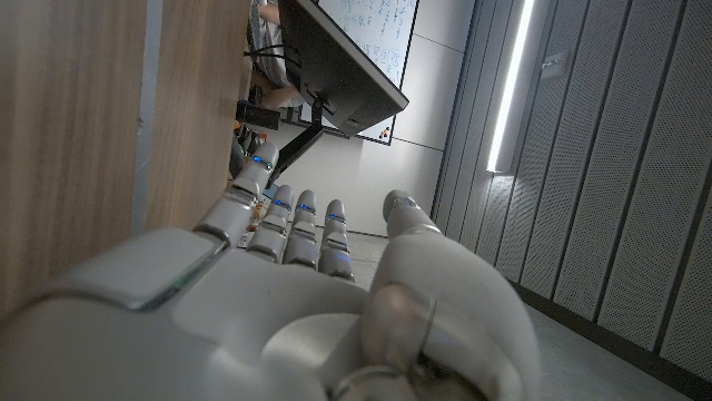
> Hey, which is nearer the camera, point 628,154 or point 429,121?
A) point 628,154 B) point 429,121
A)
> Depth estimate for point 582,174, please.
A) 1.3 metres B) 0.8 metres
A)
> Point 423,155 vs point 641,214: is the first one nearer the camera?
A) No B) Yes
A)
